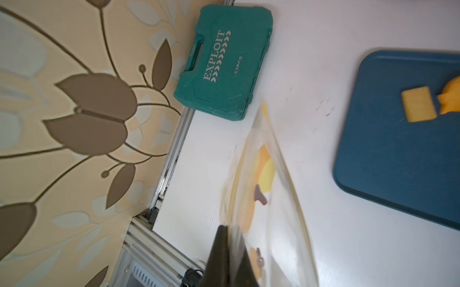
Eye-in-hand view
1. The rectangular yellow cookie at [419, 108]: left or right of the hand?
Right.
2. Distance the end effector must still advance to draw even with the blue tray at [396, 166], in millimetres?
176 mm.
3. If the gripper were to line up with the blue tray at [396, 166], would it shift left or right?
Right.
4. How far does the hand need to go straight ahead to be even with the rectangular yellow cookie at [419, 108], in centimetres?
21.1 cm.
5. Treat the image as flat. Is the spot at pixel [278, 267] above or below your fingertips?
Below.
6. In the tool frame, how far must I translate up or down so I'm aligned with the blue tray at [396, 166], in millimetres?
Down: 78 mm.
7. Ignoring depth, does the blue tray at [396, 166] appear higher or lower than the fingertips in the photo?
Higher.
